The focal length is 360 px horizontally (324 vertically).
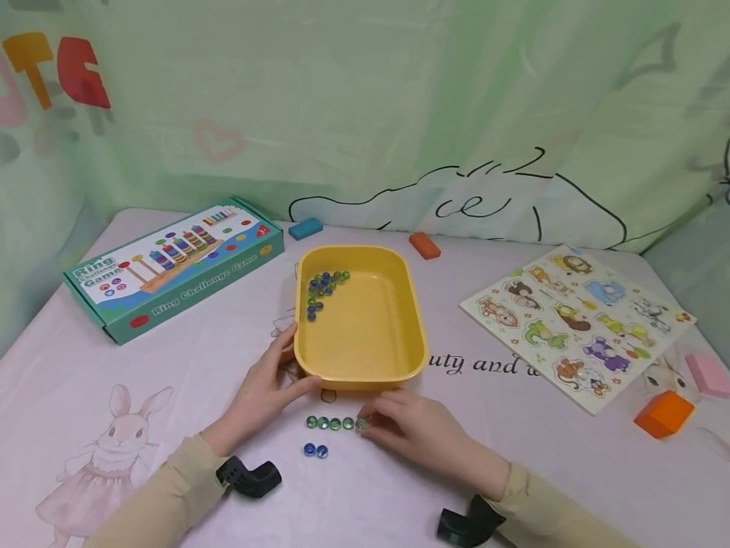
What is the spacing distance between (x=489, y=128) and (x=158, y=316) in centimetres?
53.9

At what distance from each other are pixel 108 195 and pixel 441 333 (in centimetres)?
62.9

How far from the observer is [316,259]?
57.5 centimetres

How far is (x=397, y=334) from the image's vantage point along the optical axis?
534mm

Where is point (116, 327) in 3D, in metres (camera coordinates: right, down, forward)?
(-0.332, 0.080, 0.447)

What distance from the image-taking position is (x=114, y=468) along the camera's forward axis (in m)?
0.365

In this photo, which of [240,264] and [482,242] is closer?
[240,264]

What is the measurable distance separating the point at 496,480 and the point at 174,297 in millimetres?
453

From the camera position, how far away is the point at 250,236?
580 mm

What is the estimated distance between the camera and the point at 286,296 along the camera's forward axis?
569mm

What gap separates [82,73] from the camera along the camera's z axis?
1.602 ft

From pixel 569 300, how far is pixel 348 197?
0.405 meters

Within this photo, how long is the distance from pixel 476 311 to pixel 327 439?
1.021 ft

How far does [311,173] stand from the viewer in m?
0.596

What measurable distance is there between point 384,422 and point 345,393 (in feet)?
0.238

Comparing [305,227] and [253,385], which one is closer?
[253,385]

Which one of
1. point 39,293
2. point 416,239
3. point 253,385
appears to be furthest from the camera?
point 416,239

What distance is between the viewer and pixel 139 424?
1.309ft

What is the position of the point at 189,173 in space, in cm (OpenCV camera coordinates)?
(-30.9, -19.6, 60.6)

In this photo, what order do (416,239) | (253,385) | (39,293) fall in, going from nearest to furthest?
(253,385) < (39,293) < (416,239)

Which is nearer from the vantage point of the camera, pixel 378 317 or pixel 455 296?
pixel 378 317

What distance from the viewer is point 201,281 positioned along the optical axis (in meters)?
0.519

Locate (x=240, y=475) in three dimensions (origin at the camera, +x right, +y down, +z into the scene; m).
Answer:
(-0.125, 0.224, 0.351)
